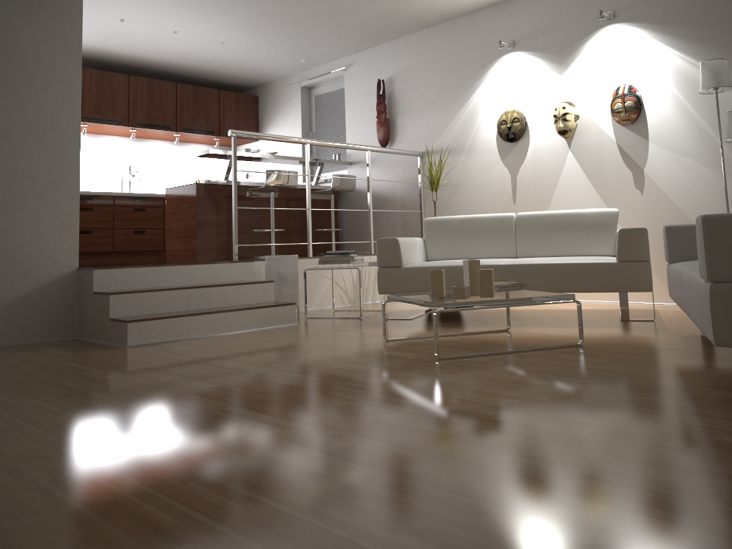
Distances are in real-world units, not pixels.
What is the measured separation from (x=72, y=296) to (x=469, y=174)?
3700mm

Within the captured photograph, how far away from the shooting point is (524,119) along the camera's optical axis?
18.9ft

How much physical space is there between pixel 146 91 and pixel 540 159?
482 cm

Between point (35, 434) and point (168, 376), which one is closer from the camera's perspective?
point (35, 434)

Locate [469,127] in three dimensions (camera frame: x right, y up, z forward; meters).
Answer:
(1.03, 1.44, 6.23)

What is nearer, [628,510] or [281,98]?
[628,510]

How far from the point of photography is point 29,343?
4.12 metres

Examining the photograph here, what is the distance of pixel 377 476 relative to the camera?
1554 mm

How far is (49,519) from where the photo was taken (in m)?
1.39

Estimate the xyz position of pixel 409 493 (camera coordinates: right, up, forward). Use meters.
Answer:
(0.09, -0.45, 1.45)

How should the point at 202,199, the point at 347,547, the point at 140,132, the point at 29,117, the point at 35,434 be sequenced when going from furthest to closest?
the point at 140,132
the point at 202,199
the point at 29,117
the point at 35,434
the point at 347,547

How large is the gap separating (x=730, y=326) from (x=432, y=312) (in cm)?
324

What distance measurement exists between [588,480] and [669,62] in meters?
4.36

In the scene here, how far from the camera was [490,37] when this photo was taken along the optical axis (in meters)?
5.98

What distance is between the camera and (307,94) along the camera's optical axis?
26.9ft

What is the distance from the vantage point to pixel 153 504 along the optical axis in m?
1.44

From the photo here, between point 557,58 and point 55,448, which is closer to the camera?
point 55,448

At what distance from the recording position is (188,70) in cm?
783

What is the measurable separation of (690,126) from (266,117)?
18.2ft

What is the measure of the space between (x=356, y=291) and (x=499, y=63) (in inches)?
100

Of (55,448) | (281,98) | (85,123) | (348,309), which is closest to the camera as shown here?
(55,448)

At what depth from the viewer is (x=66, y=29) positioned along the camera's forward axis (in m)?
4.18

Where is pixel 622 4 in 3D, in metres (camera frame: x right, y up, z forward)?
(2.12, 2.21, 5.03)
